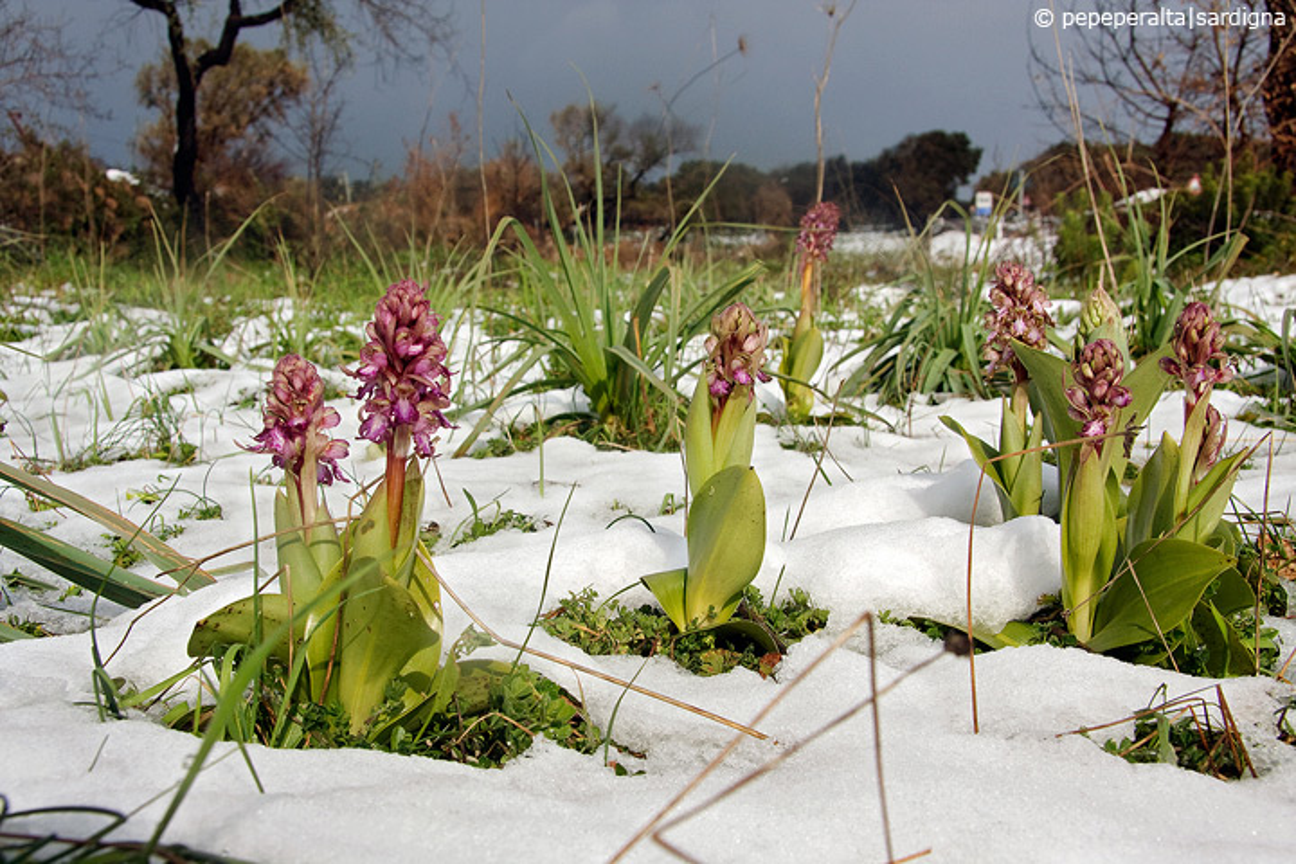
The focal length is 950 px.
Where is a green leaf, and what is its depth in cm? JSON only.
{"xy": [377, 639], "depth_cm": 66.4}
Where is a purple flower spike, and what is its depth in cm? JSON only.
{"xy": [404, 371], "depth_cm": 63.4}
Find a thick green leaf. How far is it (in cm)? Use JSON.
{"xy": [1088, 544], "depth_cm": 82.4}
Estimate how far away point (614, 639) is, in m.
0.872
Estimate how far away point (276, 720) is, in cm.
67.4
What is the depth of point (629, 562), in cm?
97.2
